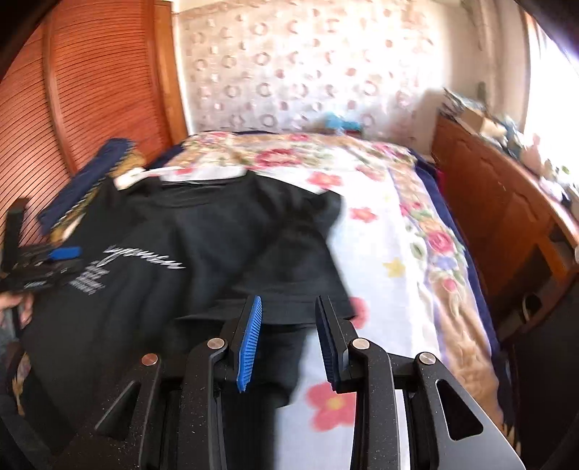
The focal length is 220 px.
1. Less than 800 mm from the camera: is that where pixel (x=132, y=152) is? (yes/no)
yes
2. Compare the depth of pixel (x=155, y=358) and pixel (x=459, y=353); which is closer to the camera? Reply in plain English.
Looks like pixel (x=155, y=358).
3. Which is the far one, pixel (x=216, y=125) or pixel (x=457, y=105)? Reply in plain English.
Pixel (x=216, y=125) is further.
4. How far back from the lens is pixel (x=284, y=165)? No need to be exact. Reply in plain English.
That's 956 mm.
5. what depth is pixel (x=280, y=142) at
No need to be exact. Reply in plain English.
Pixel (x=280, y=142) sits about 1170 mm away.
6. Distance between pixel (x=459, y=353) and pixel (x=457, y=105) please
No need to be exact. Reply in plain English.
Just about 1688 mm.
